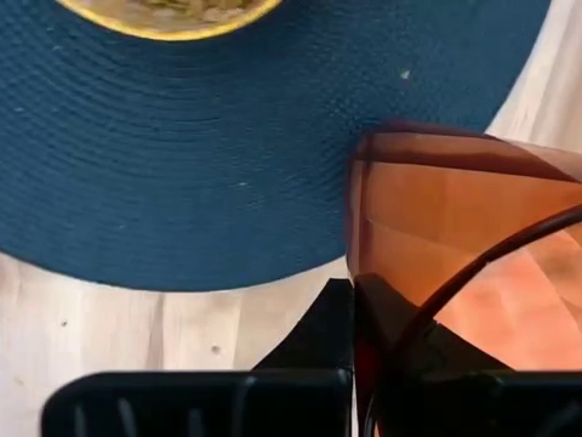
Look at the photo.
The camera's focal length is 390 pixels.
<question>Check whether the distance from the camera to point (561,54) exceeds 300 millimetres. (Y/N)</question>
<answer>N</answer>
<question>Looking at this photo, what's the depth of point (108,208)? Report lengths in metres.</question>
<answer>0.21</answer>
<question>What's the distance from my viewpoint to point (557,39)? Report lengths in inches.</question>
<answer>8</answer>
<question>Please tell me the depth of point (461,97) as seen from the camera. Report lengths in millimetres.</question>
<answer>213</answer>
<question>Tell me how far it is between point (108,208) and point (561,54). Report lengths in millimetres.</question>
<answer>266</answer>
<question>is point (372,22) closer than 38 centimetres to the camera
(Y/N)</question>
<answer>Y</answer>
